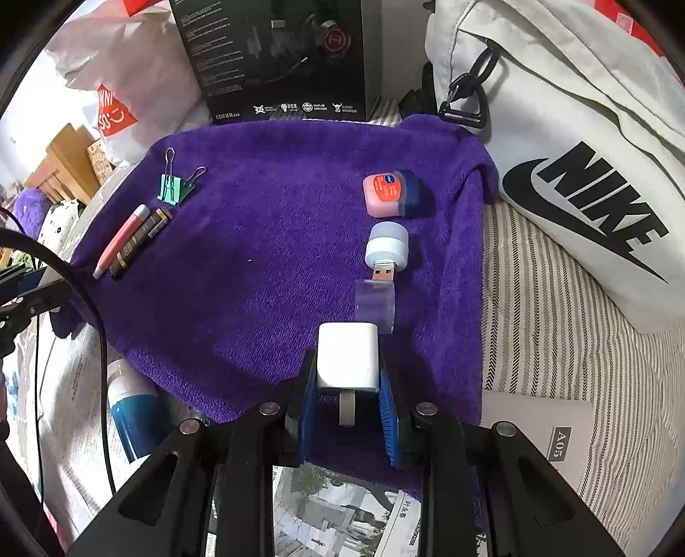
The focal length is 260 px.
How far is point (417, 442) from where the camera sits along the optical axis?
65 millimetres

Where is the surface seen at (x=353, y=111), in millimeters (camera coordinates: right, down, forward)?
(6, -192, 232)

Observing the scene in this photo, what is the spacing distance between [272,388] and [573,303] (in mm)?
207

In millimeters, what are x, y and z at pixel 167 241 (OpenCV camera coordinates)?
(-150, -42, 179)

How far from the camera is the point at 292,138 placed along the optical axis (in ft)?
0.62

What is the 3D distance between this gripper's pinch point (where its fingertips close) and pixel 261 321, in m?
0.06

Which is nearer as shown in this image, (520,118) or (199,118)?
(520,118)

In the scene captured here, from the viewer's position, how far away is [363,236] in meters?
0.16

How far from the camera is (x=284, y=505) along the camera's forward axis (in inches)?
4.00

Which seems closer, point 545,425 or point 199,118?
point 545,425

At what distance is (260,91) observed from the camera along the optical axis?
0.729 feet

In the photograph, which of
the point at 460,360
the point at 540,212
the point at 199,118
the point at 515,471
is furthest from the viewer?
the point at 199,118

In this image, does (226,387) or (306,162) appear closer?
(226,387)

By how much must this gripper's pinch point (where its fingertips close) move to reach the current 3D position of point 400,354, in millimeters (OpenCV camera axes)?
(26, -5, 1)

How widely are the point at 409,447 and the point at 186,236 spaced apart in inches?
8.10

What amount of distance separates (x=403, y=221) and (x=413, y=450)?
0.14 meters

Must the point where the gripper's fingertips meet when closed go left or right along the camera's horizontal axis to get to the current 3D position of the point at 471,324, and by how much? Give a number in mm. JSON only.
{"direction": "right", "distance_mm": 51}

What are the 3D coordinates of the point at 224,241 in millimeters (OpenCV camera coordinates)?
(-89, -37, 172)

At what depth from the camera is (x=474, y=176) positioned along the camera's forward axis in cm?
14.1

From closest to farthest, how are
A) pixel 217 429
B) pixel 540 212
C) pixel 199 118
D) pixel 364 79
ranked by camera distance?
pixel 217 429 < pixel 540 212 < pixel 364 79 < pixel 199 118

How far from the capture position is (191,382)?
0.322 ft

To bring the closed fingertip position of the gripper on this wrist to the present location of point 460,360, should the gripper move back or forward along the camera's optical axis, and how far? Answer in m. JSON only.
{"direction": "back", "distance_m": 0.031}

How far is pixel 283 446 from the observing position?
6.6 cm

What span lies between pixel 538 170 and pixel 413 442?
168 mm

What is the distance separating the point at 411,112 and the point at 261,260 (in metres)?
0.23

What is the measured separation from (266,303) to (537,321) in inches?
6.69

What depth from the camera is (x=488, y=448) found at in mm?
62
